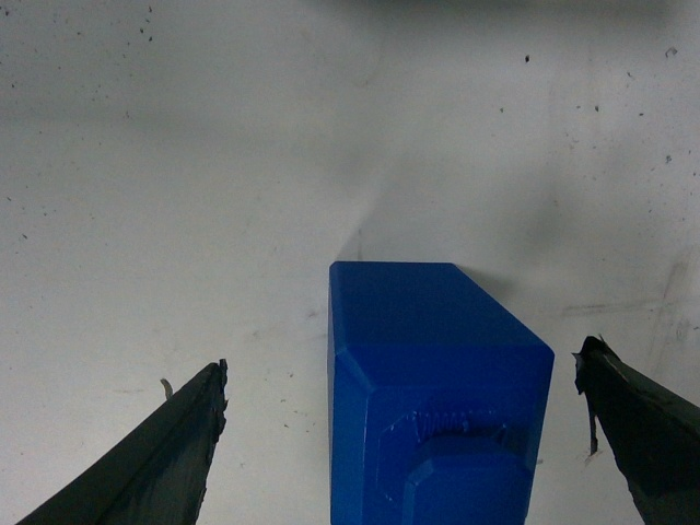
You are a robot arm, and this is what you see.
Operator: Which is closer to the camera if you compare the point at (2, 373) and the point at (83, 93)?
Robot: point at (83, 93)
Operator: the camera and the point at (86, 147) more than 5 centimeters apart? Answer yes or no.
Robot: yes
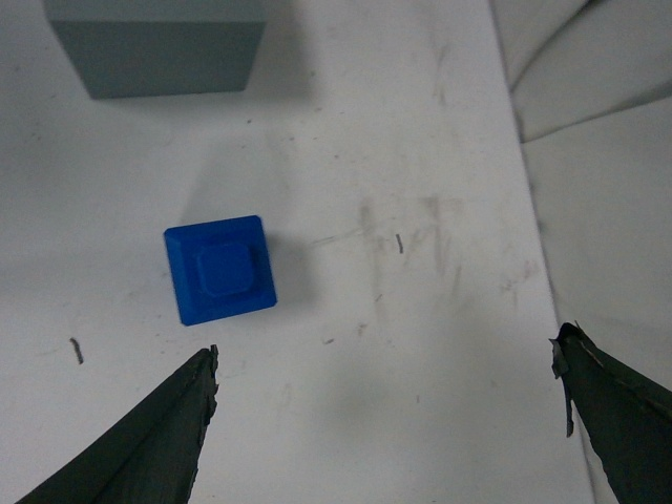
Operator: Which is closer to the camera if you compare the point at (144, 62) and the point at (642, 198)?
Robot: point at (144, 62)
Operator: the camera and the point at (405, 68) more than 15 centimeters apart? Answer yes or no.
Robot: yes
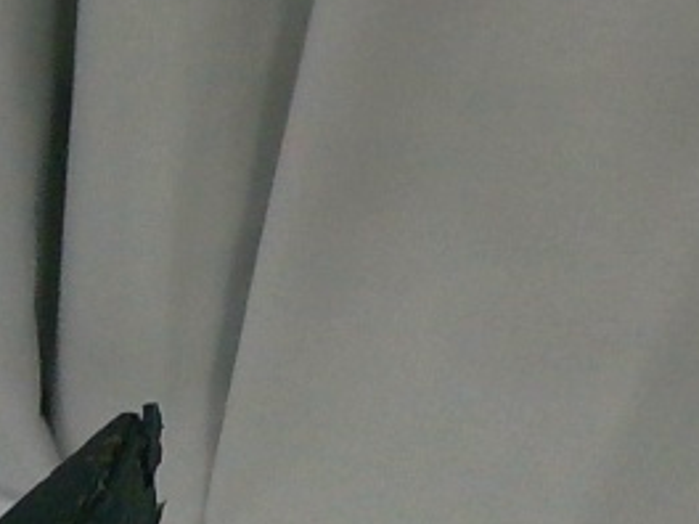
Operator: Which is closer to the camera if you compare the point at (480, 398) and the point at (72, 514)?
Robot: point at (72, 514)
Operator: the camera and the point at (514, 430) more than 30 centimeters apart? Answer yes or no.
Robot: yes
